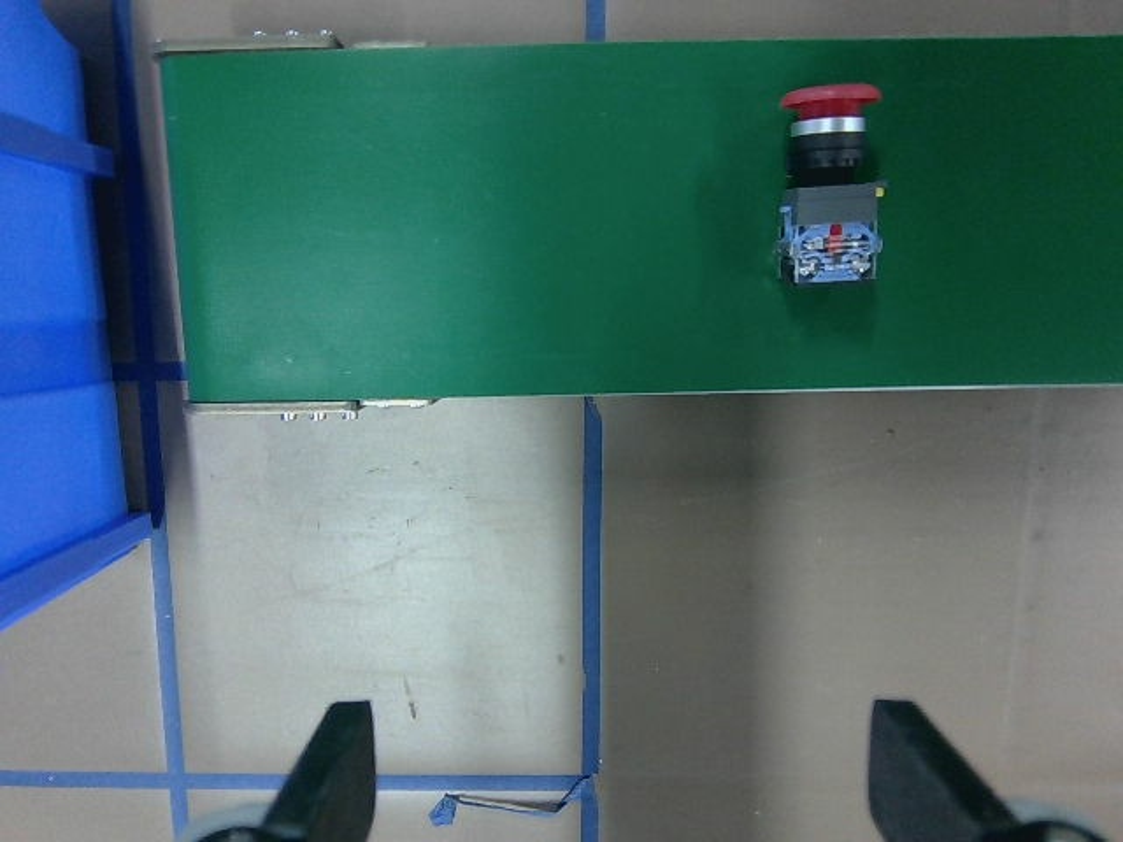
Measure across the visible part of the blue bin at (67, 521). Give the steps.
Real size ≈ 25.7 cm
Edges: (75, 55), (75, 583)
Size in the image = 583 − 55 = 528 px
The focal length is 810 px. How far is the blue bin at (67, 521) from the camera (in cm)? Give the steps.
Depth = focal length × real size ÷ size in the image = 810 × 25.7 ÷ 528 = 39.4 cm
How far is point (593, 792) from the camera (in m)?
0.469
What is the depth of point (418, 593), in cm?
45.2
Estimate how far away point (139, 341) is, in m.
0.431
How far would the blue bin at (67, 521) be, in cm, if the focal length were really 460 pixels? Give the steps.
Depth = focal length × real size ÷ size in the image = 460 × 25.7 ÷ 528 = 22.4 cm
